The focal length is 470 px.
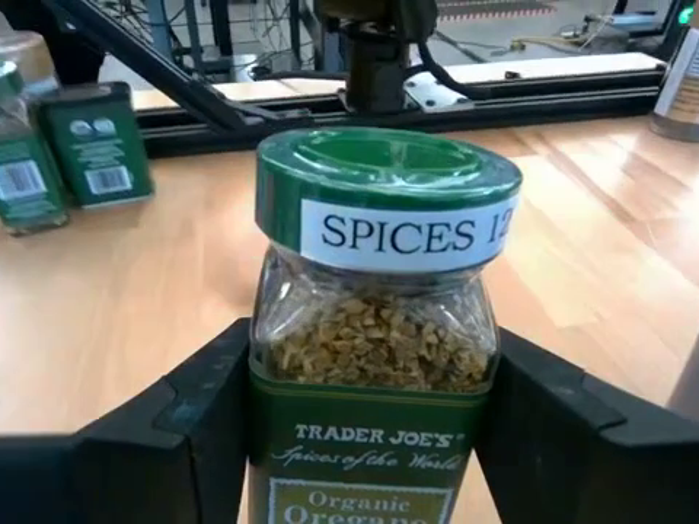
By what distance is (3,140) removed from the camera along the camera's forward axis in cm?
27.8

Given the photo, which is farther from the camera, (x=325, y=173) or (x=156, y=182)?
(x=156, y=182)

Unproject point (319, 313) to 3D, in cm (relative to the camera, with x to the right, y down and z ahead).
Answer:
(-0.5, 0.8, 7.5)

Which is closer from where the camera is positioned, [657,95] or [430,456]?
[430,456]

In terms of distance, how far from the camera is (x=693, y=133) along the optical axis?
1.419 feet

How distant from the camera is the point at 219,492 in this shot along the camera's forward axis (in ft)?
0.228

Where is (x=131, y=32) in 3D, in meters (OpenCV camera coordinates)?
(-0.171, -0.180, 0.357)

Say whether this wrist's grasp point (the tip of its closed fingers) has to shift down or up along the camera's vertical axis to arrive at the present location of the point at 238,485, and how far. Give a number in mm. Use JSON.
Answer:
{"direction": "down", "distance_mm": 20}

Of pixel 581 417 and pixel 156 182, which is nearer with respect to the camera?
pixel 581 417

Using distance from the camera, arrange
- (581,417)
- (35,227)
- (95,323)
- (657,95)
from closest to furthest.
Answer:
1. (581,417)
2. (95,323)
3. (35,227)
4. (657,95)

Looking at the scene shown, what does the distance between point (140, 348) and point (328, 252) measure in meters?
0.202

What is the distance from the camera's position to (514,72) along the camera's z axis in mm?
568

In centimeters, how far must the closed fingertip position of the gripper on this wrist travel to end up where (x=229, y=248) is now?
21.4

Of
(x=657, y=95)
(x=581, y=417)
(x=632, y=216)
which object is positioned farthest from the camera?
(x=657, y=95)

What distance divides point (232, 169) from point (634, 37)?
400.2cm

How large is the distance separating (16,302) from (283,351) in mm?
262

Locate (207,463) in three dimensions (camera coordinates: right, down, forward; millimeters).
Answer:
(-20, 28, 64)

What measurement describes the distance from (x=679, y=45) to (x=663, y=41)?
3196 mm

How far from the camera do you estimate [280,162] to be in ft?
0.234

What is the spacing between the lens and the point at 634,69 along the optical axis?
0.535 meters

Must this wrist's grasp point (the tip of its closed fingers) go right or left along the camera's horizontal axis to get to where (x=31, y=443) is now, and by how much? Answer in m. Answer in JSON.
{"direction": "left", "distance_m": 0.025}

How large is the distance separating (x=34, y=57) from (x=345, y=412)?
0.352 metres

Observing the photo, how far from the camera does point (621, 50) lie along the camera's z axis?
3351mm

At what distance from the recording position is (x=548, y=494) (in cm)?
7.2

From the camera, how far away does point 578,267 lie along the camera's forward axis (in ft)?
0.977

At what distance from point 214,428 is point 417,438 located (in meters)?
0.034

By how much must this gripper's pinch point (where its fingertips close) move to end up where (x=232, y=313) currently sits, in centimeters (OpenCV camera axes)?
(-6.6, 1.0, 14.9)
